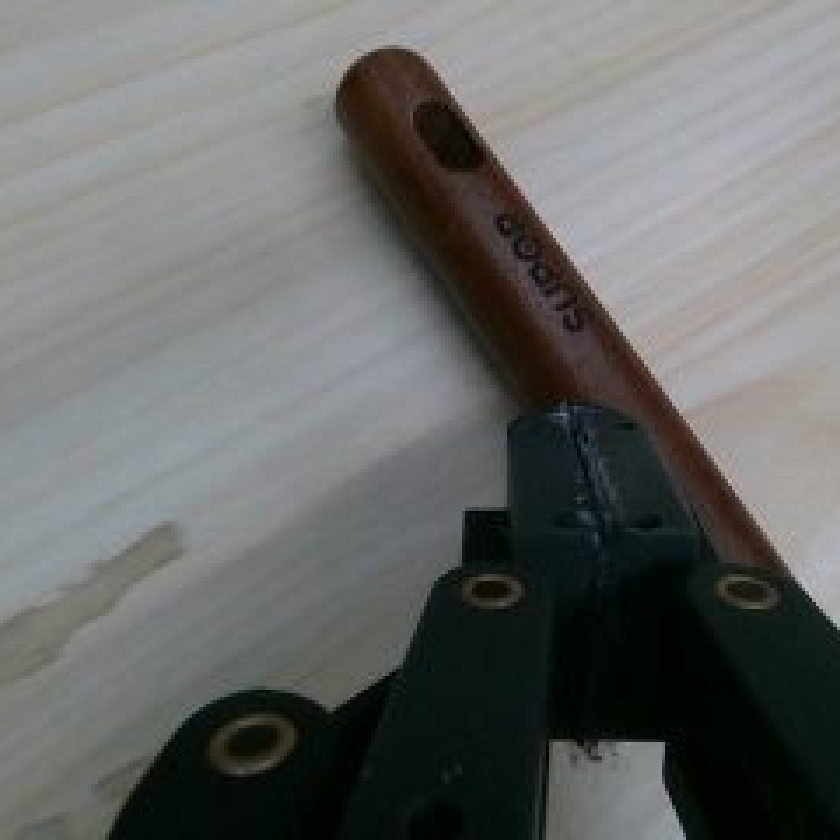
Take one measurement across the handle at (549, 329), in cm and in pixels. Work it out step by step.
Real size ≈ 1.5 cm
Edges: (500, 365), (594, 298)
Size in the image = √((594 - 500)² + (365 - 298)²) = 115 px
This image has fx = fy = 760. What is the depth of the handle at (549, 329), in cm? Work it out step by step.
Depth = focal length · real size / size in the image = 760 · 1.5 / 115 = 9.9 cm
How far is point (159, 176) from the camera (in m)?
0.128
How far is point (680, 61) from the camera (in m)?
0.150
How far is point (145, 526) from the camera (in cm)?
11.1
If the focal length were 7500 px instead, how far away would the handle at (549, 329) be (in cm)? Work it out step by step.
Depth = focal length · real size / size in the image = 7500 · 1.5 / 115 = 97.8 cm
